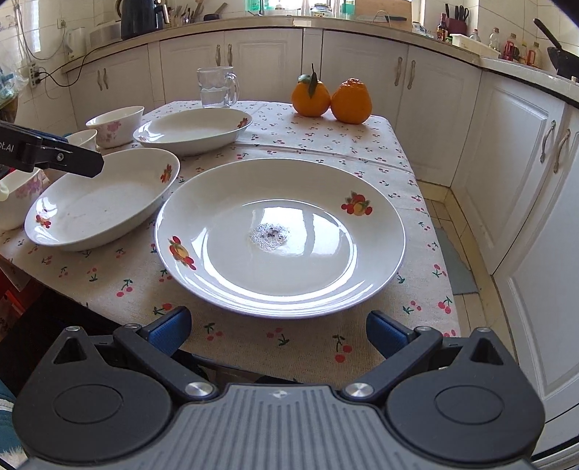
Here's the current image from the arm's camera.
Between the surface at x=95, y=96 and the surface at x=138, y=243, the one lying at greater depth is the surface at x=95, y=96.
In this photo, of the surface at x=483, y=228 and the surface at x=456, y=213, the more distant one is the surface at x=456, y=213.
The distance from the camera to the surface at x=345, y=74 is 105.2 cm.
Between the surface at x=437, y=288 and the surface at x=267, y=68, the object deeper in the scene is the surface at x=267, y=68.
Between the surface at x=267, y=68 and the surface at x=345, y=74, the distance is 35.5 cm.
